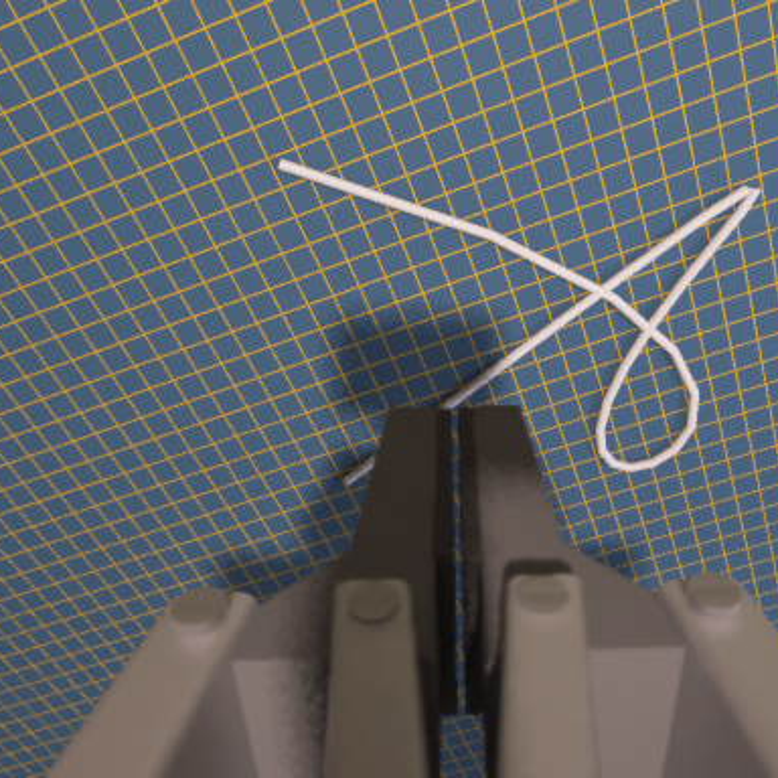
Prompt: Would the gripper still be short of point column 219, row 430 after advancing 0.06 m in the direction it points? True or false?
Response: True.

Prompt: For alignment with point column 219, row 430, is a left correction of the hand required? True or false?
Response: True.

